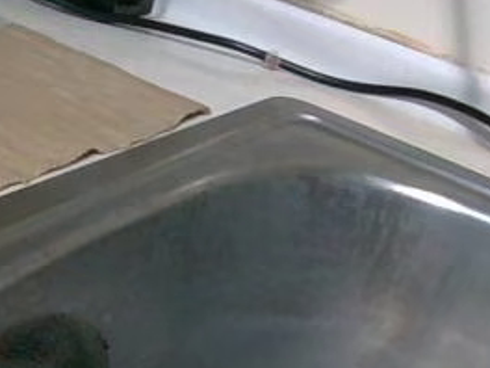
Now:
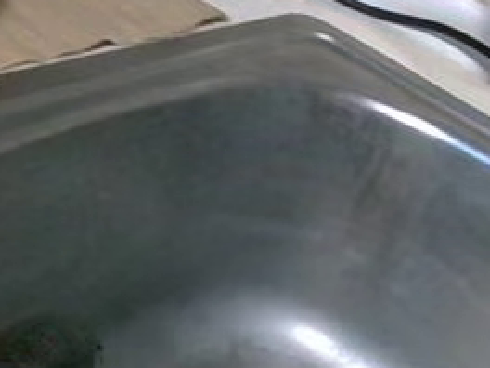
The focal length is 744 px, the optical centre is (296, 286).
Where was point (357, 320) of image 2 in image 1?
out of view
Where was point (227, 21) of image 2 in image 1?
[209, 113]
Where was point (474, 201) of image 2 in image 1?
out of view
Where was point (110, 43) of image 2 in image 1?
[96, 152]
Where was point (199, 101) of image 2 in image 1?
[197, 201]
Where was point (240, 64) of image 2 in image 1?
[232, 157]
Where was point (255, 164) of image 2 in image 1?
[258, 259]
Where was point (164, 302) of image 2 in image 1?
out of view
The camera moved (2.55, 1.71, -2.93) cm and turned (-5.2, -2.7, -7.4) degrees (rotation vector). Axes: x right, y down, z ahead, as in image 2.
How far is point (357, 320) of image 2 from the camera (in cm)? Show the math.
In image 1: out of view, so can't triangulate
Estimated depth: about 48.1 cm
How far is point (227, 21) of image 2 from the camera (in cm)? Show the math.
In image 1: (209, 113)
Lens distortion: small
With the camera's turn undone = (209, 113) rotated by (5.2, 2.7, 7.4) degrees = (270, 33)
Shift in x = 270 - 227 = 43 px
Pixels from centre = 270 - 296 = -26 px
Depth = (focal length * move right - pixels from centre * move ahead) / shift = (744 * 2.55 - (-26) * (-2.93)) / 43 = (1897.2 - 76.18) / 43 = 1821.02 / 43 = 42.3 cm
